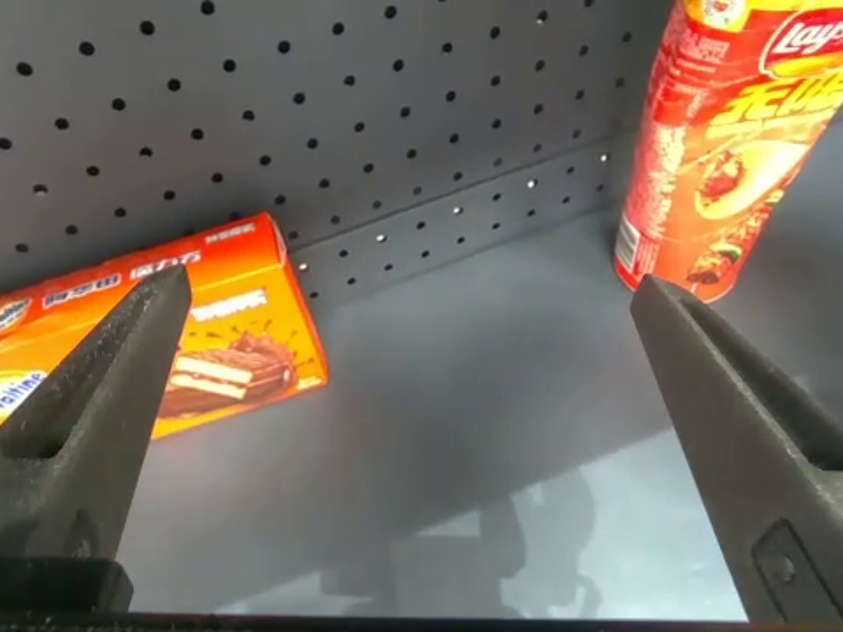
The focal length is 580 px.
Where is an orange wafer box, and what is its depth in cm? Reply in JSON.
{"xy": [761, 60], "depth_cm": 23.0}
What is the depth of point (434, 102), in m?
0.29
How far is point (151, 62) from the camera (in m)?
0.24
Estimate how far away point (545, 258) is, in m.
0.39
